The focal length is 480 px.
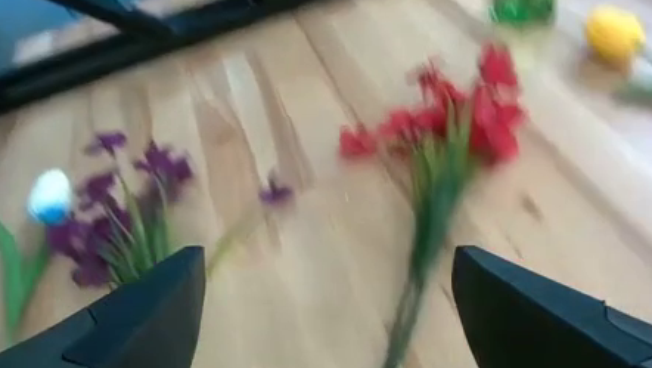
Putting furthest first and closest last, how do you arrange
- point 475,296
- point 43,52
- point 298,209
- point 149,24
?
point 43,52
point 149,24
point 298,209
point 475,296

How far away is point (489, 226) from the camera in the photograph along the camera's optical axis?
1.098 feet

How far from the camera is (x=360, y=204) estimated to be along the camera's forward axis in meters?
0.366

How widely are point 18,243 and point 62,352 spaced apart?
413mm

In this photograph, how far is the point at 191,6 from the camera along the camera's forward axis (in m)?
0.602

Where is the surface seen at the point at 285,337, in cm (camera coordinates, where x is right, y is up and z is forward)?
(-2.6, -9.8, 30.4)

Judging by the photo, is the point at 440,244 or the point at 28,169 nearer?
the point at 440,244

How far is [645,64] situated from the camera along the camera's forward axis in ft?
1.367

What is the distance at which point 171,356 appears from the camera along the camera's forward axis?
8.1 centimetres

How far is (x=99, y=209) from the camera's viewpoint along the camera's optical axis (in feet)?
1.120

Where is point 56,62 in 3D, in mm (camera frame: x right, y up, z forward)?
(-330, 148, 567)

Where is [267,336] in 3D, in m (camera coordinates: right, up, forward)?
(-0.038, -0.097, 0.305)

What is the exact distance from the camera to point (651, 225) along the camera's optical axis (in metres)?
0.316

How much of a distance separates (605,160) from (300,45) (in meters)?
0.319

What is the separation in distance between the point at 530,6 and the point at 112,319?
1.644 feet

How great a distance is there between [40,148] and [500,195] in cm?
44.8

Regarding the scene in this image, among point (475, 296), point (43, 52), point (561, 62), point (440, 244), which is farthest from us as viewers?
point (43, 52)

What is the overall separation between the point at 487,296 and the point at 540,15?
1.509 feet

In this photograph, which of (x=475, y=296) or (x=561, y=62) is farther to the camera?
(x=561, y=62)

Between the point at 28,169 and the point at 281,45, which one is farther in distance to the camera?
the point at 281,45

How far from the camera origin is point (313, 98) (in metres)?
0.463

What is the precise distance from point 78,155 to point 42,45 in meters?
0.285

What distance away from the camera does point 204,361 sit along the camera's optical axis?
0.987 feet
